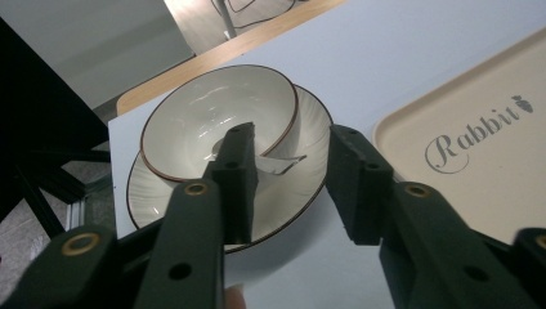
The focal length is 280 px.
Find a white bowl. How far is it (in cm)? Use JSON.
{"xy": [240, 94], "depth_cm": 22.9}
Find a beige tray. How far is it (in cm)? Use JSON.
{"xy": [482, 113], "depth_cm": 22.3}
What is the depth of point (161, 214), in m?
0.223
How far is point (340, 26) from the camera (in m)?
0.366
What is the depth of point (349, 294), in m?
0.168
